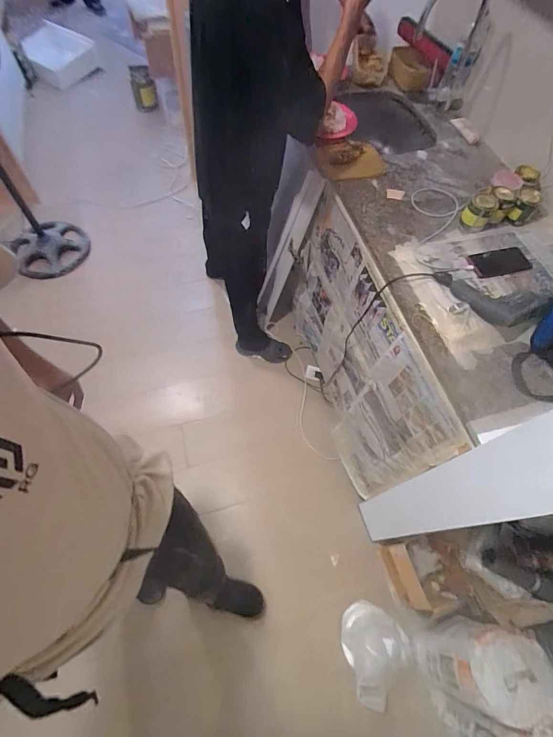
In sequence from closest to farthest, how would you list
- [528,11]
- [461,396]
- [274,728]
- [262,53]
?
[461,396], [262,53], [528,11], [274,728]

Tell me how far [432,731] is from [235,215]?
6.800ft

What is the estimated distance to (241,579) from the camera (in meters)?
1.425

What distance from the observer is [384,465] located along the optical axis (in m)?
1.307

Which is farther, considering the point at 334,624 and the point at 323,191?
the point at 334,624

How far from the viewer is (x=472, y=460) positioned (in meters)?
0.770

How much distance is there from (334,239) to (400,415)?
642 mm

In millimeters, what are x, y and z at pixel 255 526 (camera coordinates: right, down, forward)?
(-91, 678, 1552)

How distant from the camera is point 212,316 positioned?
1.950 meters

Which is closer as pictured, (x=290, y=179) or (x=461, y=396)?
(x=461, y=396)

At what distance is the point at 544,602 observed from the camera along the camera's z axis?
105.5 cm

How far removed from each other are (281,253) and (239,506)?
1129mm

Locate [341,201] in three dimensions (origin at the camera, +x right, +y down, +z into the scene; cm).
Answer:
(20.5, -52.4, 113.8)

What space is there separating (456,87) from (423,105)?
5.48 inches

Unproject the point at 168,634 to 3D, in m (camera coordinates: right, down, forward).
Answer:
(-0.398, 0.985, 1.341)

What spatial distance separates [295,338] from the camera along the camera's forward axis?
1.979 meters

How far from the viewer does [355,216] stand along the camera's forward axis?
107.7 centimetres

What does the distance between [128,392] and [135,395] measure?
0.036 meters

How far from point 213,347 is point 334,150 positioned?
41.59 inches

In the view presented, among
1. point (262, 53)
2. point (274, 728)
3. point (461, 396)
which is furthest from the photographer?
point (274, 728)

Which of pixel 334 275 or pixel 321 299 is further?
pixel 321 299

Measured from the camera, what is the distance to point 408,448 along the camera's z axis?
1.079 meters

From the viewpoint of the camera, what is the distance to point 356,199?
111.8 centimetres
